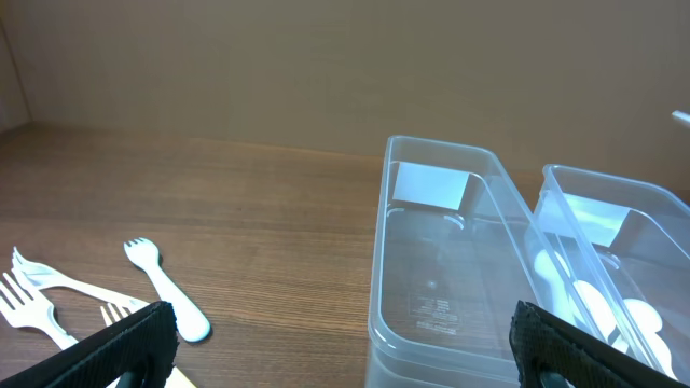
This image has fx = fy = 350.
the empty container at column 453, row 322 side relative to gripper (left/right): right
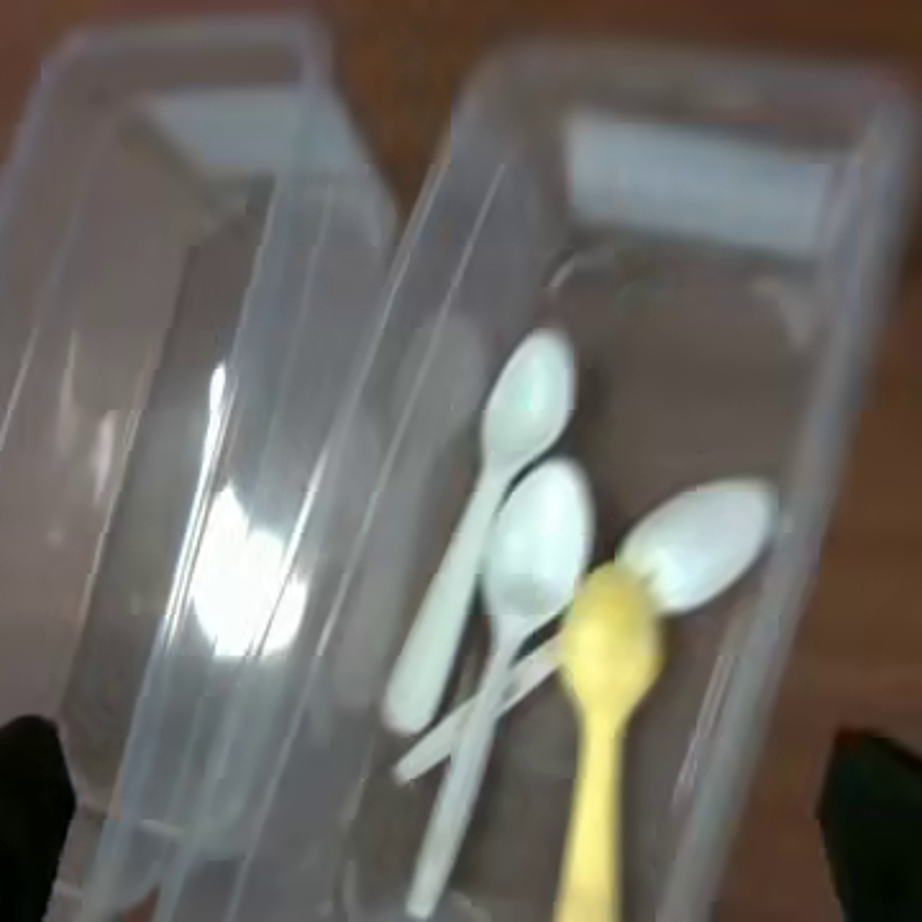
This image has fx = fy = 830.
the yellow spoon at column 600, row 718 side relative to gripper (left/right): right
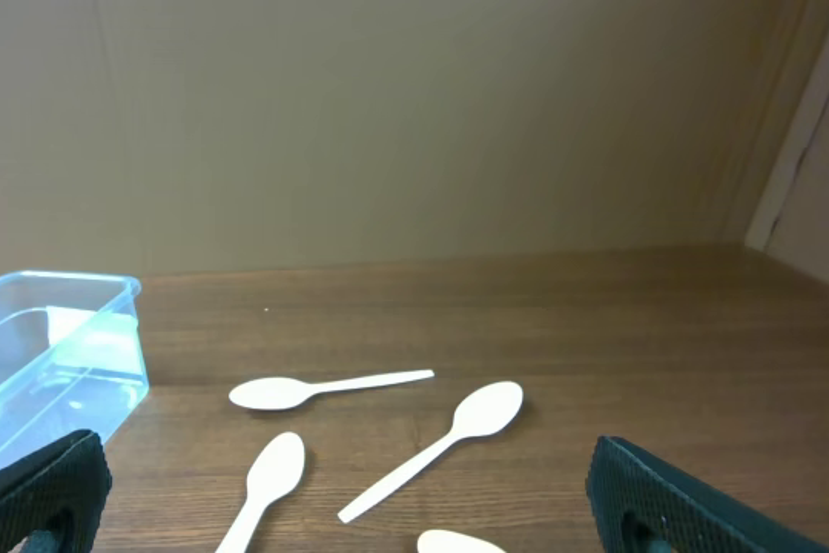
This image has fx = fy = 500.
the spoons at column 323, row 389 side relative to gripper (left/right): left
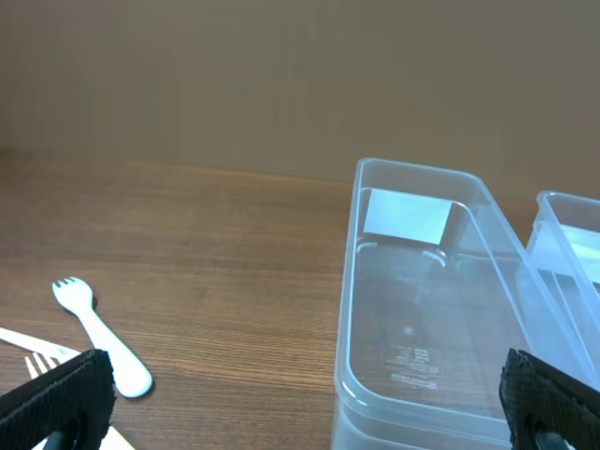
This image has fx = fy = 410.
the forks at column 98, row 336 side relative to gripper (left/right): left
